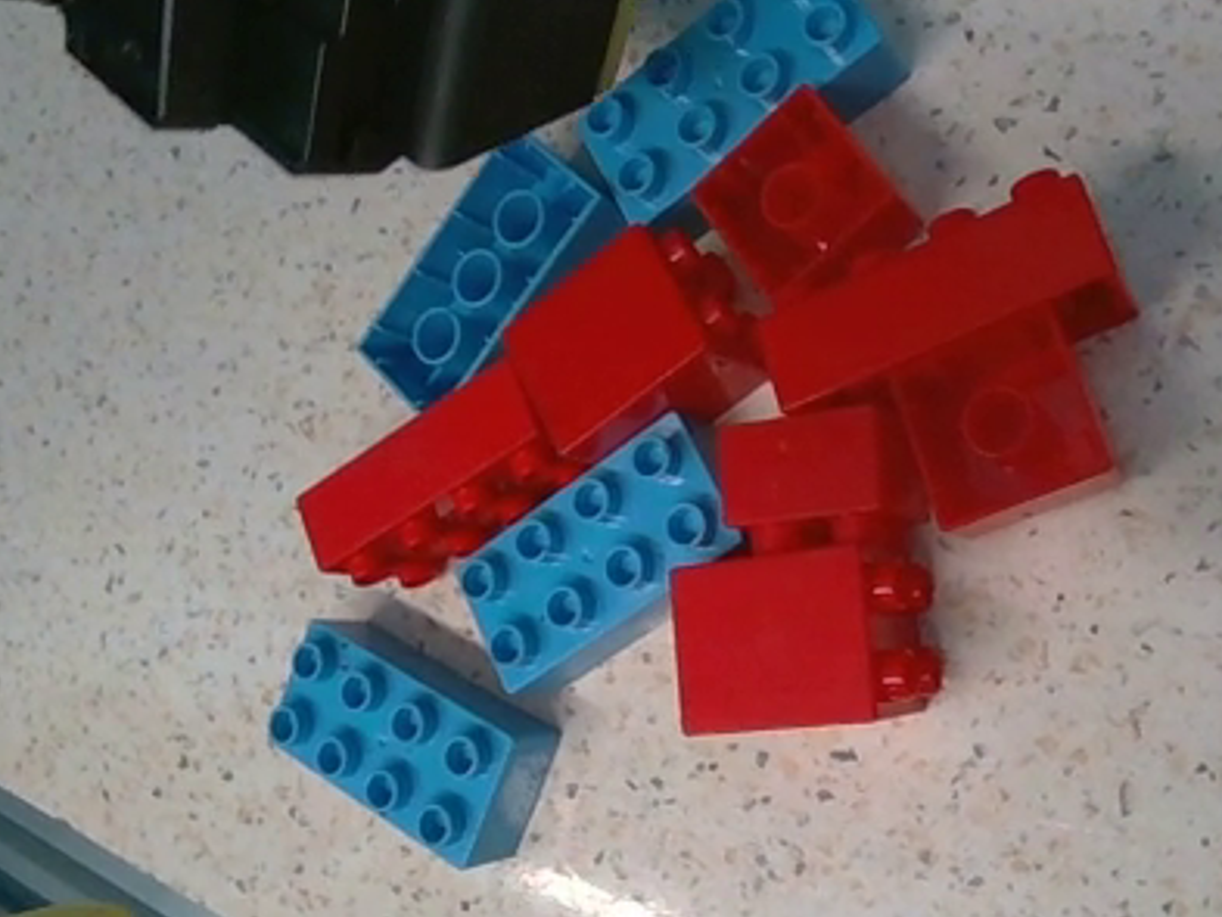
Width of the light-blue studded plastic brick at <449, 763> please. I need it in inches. Around 1.3 inches, I'd say.
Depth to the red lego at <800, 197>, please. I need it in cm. It's 23.7 centimetres away.
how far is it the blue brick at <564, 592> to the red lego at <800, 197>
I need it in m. About 0.092 metres, straight-line.
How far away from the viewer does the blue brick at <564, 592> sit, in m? It's about 0.250 metres away.
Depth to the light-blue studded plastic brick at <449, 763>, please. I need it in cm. The depth is 25.9 centimetres.
